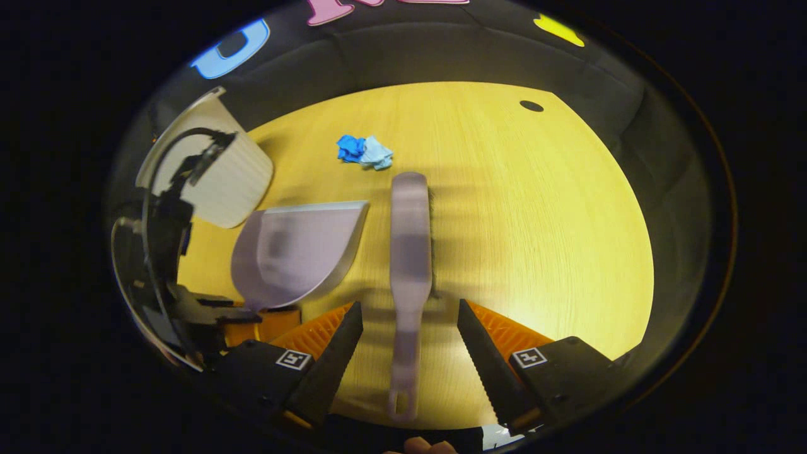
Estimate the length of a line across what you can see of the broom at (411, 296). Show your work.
Physical span ~ 2.7 cm
Edges: (393, 296), (429, 297)
Span in the image = sqrt((429 - 393)**2 + (297 - 296)**2) = 36 px
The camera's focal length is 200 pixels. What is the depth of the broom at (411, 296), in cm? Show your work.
Distance = focal length * physical span / span in the image = 200 * 2.7 / 36 = 15.0 cm
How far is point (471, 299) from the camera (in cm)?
17.6
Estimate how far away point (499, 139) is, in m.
0.250
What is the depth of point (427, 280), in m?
0.149
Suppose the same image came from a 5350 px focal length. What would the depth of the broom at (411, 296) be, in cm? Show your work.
Distance = focal length * physical span / span in the image = 5350 * 2.7 / 36 = 401.3 cm
